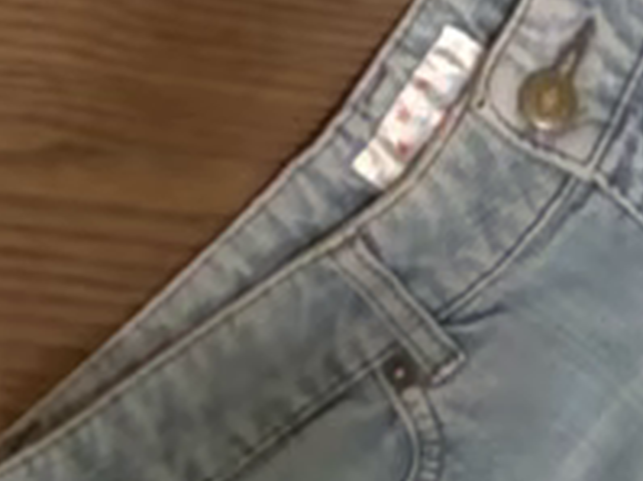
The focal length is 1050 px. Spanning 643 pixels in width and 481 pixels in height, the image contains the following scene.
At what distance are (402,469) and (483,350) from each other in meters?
0.045

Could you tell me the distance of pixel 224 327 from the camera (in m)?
0.326

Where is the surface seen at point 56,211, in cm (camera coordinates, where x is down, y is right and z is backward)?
(-0.8, -7.4, -32.9)

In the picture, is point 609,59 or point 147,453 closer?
point 609,59

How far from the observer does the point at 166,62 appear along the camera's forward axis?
0.320 m

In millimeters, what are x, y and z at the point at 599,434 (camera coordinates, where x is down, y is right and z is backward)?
(60, 85, -315)

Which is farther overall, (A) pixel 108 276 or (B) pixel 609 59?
(A) pixel 108 276

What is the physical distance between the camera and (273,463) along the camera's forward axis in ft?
1.080

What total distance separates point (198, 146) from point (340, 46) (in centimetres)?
5.1

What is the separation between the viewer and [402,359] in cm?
32.0

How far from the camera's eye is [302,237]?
1.052 feet

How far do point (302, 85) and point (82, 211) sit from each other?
74 millimetres

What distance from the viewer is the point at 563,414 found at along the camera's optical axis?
31.6 cm

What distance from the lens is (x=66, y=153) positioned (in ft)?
1.073

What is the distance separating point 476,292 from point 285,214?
6.1cm

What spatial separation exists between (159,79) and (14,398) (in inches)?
4.11

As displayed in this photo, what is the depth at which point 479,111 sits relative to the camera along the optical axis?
309mm

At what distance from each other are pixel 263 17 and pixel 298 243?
0.067 meters

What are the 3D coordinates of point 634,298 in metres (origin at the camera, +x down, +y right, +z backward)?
(0.018, 0.095, -0.309)

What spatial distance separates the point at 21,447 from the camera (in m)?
0.338
